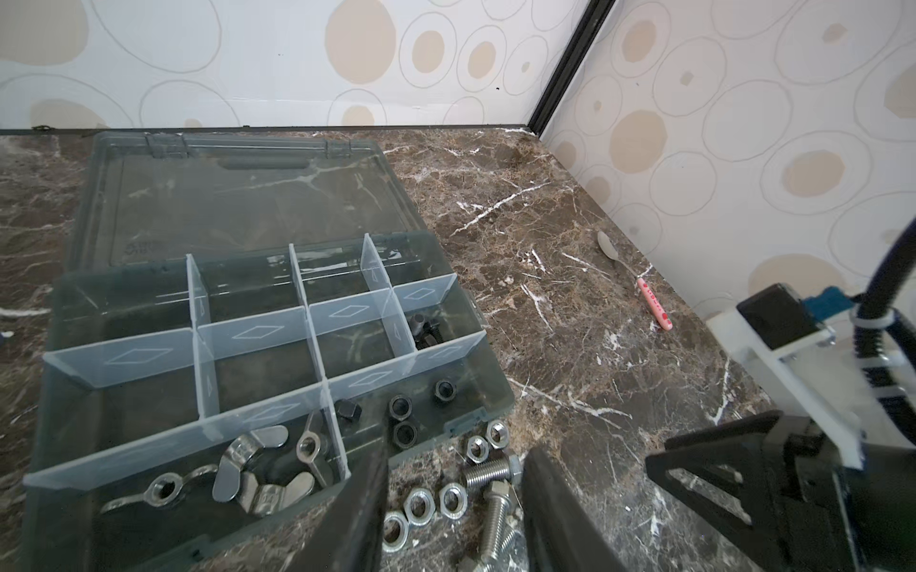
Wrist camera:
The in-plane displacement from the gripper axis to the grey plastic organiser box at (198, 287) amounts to 20.3 centimeters left and 2.9 centimeters down.
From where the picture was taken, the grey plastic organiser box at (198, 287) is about 25.8 centimeters away.
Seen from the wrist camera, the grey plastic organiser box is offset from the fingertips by 20.3 centimeters left.
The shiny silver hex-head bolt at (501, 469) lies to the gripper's right.
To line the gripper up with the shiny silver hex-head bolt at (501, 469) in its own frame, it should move 4.2 centimeters right and 17.1 centimeters down.
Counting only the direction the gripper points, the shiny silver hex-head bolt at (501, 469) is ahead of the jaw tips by 12.0 centimeters.
